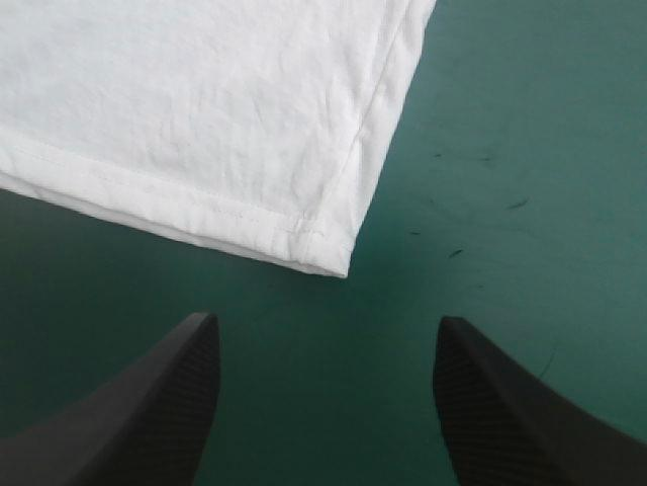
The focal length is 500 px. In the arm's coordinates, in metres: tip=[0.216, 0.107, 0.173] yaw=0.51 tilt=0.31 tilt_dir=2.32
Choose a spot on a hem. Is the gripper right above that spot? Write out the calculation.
Hem: at (327, 265)
Where the gripper would land: (341, 282)
Offset right in the picture ≈ -0.005 m
Offset up in the picture ≈ 0.009 m
Picture right, in the arm's axes = (cos(yaw), sin(yaw)) = (cos(0.51), sin(0.51)) = (0.873, 0.488)
Picture up, in the arm's axes = (-sin(yaw), cos(yaw)) = (-0.488, 0.873)
Move = offset right × picture right + offset up × picture up = -0.005 × (0.873, 0.488) + 0.009 × (-0.488, 0.873) = (-0.009, 0.005) m
Goal = tip + move = (0.216, 0.107) + (-0.009, 0.005) = (0.207, 0.112) m
Distance to move = √((-0.009)² + 0.005²) = 0.010 m
Lined up (within 0.02 m)? 0.010 < 0.02, so yes
